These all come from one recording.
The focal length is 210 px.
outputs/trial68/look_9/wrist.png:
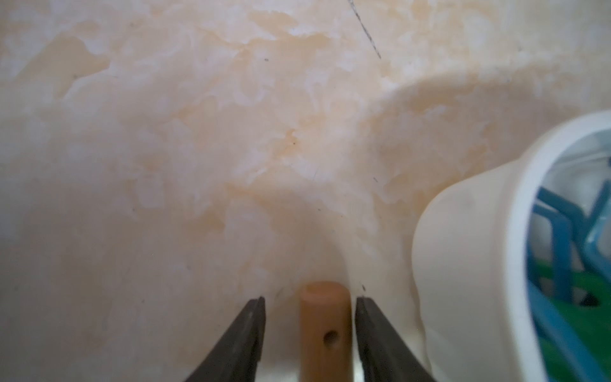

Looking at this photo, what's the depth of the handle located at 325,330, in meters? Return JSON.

{"answer_m": 0.095}

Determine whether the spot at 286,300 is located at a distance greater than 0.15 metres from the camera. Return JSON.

{"answer": false}

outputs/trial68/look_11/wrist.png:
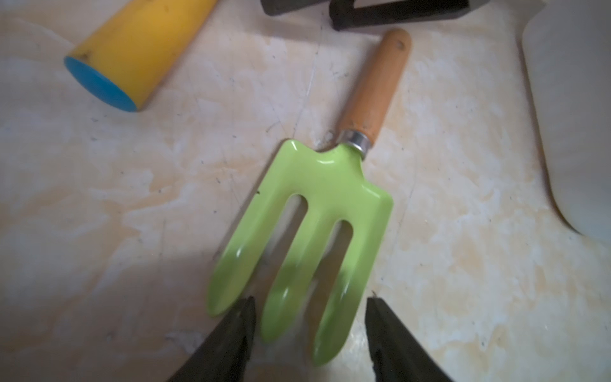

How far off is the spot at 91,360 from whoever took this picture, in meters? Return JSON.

{"answer_m": 0.080}

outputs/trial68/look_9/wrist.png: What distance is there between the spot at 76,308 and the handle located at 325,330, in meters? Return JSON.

{"answer_m": 0.114}

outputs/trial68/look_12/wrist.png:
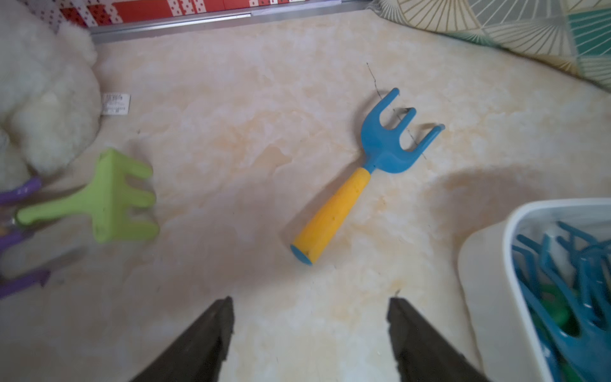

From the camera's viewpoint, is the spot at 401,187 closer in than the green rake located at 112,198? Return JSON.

{"answer": false}

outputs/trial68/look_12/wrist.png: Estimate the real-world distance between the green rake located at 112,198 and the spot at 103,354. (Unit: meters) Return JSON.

{"answer_m": 0.111}

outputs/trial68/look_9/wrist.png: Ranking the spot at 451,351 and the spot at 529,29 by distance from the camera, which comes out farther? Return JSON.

{"answer": "spot at 529,29"}

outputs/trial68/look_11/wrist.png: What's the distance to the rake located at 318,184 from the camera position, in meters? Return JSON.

{"answer_m": 0.120}

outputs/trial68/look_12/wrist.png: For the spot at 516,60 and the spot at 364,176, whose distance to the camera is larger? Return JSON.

{"answer": "spot at 516,60"}

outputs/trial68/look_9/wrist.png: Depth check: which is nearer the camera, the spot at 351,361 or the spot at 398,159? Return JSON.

{"answer": "spot at 351,361"}

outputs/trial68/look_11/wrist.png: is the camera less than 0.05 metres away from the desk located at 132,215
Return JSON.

{"answer": false}

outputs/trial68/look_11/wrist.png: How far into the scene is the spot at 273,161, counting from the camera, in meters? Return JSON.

{"answer_m": 0.117}

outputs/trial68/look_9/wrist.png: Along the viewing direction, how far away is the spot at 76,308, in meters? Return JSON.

{"answer_m": 0.098}

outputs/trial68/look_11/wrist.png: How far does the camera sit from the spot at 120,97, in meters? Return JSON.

{"answer_m": 0.089}

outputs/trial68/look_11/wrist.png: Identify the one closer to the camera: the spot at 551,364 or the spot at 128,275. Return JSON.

{"answer": "spot at 128,275"}

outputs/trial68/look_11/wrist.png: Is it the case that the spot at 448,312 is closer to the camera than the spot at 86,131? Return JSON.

{"answer": false}

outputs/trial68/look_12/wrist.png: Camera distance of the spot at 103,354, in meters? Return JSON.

{"answer_m": 0.162}

